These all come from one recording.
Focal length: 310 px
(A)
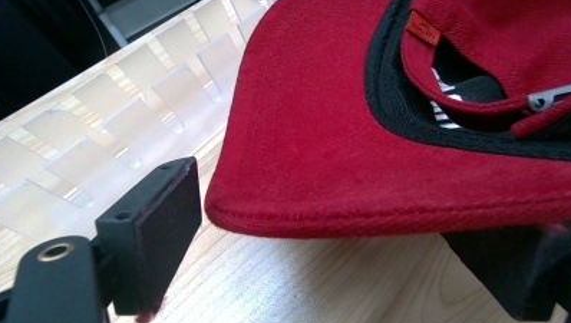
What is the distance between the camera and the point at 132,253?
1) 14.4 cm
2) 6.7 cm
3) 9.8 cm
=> 2
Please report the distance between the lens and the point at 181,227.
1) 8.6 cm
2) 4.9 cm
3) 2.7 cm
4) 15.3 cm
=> 1
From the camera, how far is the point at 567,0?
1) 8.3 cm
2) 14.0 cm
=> 2
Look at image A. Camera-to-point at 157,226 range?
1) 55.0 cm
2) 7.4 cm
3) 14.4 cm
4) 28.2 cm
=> 2
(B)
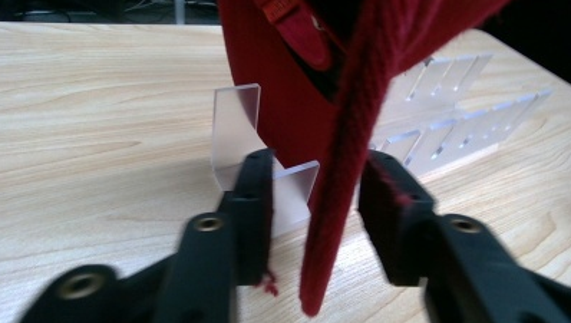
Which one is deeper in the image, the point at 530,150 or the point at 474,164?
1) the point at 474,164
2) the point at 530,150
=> 2
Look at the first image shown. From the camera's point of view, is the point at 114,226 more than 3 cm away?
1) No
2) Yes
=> 2
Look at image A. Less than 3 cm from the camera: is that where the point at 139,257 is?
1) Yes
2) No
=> 2
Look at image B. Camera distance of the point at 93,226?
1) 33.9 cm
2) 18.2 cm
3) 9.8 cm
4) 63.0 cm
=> 2
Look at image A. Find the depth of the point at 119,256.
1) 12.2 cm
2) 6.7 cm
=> 2
